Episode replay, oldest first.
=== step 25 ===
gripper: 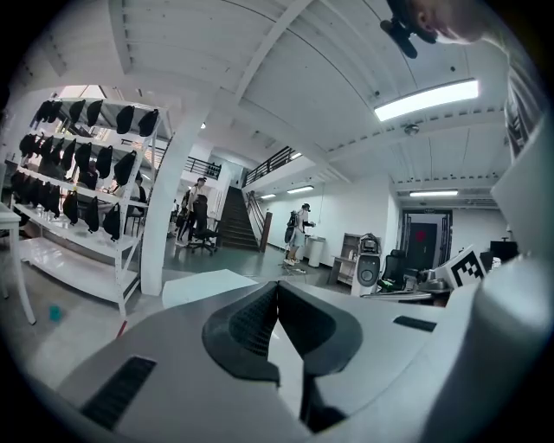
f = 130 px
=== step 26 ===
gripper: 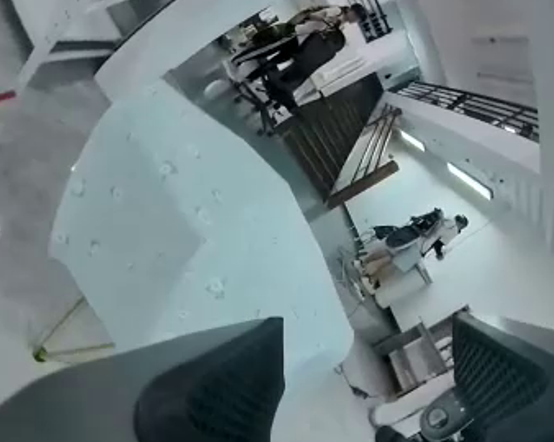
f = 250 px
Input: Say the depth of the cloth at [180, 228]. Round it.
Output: 1 ft
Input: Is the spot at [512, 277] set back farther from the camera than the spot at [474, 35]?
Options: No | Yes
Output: No
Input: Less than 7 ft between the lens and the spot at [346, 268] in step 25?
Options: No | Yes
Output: No
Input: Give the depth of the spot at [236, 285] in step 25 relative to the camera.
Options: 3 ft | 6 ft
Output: 3 ft
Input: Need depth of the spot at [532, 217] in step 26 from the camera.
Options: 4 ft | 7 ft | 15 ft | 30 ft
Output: 7 ft
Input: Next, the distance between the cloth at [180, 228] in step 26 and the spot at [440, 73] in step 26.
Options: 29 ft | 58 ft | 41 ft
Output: 29 ft
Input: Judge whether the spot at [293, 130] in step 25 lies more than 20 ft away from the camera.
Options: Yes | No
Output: No
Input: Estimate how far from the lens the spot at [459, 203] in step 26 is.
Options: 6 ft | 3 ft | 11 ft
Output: 11 ft
